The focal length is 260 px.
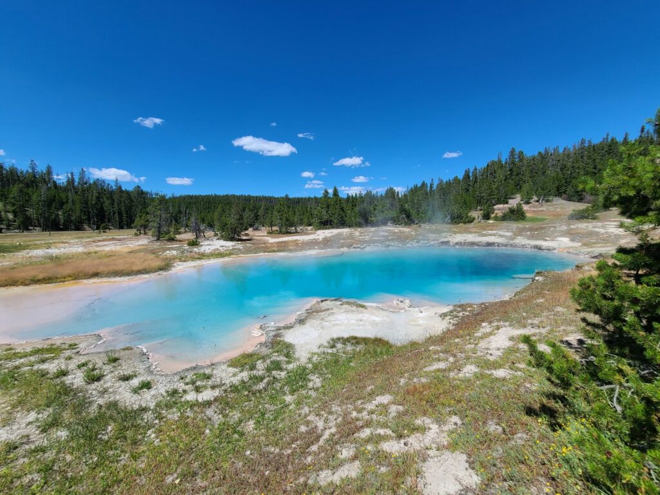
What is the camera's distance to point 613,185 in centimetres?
477

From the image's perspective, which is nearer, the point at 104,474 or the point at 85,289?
the point at 104,474

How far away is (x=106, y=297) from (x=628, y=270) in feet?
118

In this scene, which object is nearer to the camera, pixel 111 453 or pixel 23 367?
pixel 111 453

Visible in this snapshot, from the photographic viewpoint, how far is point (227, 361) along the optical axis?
496 inches

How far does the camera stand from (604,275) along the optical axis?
4.95 meters

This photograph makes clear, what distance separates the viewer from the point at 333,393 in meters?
9.35

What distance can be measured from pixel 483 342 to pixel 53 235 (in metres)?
101

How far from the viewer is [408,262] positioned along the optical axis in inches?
1681

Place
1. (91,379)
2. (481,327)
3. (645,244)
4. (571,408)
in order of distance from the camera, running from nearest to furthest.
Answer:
(645,244) → (571,408) → (91,379) → (481,327)

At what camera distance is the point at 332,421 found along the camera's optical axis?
7641mm

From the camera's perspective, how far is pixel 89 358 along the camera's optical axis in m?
13.0

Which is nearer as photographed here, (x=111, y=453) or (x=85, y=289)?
(x=111, y=453)

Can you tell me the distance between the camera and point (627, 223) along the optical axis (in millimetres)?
4410

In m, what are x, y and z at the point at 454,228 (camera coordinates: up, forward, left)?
(5.37, 72.12, -35.24)

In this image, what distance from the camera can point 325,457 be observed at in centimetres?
614

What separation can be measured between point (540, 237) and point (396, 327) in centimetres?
5497

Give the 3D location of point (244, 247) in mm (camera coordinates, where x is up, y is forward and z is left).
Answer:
(72, 57312, 19174)

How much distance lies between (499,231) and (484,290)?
44529 mm

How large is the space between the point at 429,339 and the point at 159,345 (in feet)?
52.7

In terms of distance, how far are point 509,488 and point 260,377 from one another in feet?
29.2

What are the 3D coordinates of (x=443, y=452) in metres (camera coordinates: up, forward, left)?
(-4.46, 5.56, -2.46)

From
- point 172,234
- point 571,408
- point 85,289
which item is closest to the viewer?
point 571,408
